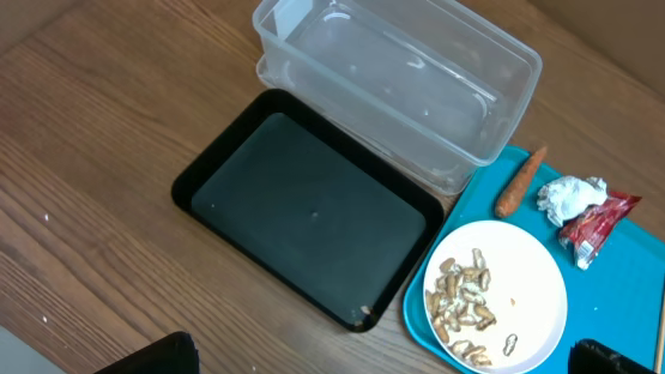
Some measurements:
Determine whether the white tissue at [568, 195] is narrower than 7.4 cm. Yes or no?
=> Yes
